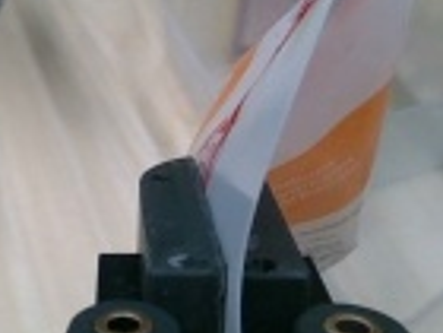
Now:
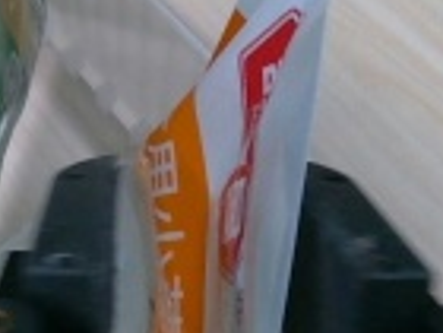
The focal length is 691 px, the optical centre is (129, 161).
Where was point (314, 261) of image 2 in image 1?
on the gripper
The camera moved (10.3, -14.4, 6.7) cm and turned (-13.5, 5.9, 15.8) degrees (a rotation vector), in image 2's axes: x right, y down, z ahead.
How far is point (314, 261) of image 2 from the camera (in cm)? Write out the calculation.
Same point in image 1: it moves with the camera, so can't triangulate
Depth by eye ≈ 8.4 cm
